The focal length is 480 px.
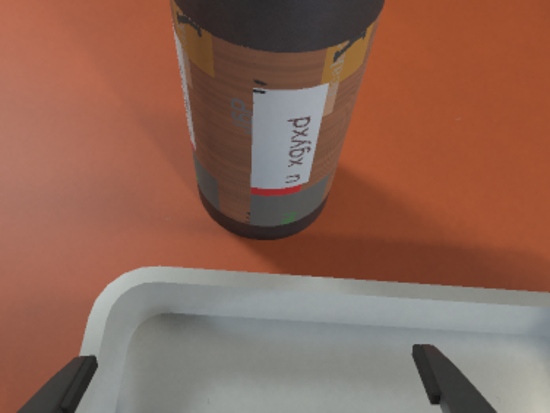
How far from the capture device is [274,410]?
0.196 m

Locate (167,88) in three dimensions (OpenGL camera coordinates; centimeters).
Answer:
(-6.2, 6.8, -28.7)

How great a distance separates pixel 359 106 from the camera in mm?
289

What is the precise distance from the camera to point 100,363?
170mm

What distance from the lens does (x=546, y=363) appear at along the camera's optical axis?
0.212m

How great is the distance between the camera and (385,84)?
30.0cm

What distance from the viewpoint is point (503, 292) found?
7.44 inches

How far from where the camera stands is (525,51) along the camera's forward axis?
0.323 meters

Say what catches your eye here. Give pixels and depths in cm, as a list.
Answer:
- bottle (274,32): 13.3 cm

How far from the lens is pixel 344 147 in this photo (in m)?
0.273

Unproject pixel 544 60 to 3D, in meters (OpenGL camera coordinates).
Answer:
(0.179, 0.096, -0.320)
